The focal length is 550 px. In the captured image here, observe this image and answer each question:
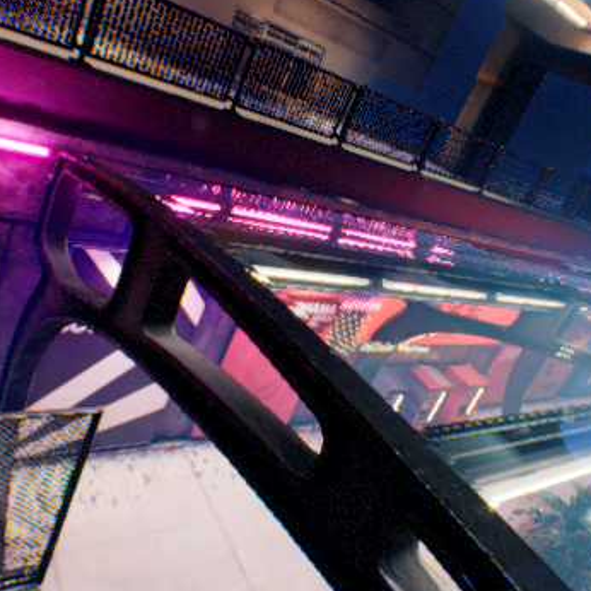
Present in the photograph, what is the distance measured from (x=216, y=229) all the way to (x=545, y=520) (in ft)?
39.4

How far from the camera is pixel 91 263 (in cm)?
877

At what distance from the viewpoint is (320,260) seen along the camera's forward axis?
5771 millimetres

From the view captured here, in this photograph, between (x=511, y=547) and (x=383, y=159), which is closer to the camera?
(x=511, y=547)

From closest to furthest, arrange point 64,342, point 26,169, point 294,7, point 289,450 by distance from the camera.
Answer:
point 289,450 < point 26,169 < point 64,342 < point 294,7

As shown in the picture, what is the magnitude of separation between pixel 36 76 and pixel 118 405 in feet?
20.3

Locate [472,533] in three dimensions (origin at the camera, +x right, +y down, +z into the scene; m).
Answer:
(0.68, 0.90, 2.15)

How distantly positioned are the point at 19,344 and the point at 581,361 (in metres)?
8.48

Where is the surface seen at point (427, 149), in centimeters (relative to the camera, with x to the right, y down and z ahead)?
(301, -333, 1201)

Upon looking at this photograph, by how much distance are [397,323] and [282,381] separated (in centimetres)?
308

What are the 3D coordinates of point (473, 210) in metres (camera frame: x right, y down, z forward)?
(4.49, -2.16, 13.40)

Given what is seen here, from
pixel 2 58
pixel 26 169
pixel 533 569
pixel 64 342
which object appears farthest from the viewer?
pixel 64 342

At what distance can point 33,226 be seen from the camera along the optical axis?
26.6ft

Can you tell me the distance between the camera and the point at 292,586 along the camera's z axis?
1046cm

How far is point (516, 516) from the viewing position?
590 inches

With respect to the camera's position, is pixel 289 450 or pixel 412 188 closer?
pixel 289 450

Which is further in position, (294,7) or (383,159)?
(294,7)

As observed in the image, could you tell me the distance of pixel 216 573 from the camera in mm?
10095

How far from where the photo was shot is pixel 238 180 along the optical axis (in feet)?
30.2

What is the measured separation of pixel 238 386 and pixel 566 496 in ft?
54.2

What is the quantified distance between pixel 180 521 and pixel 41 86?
7.92 metres

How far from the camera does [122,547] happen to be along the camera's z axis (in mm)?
9819

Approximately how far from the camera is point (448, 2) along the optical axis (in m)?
34.3
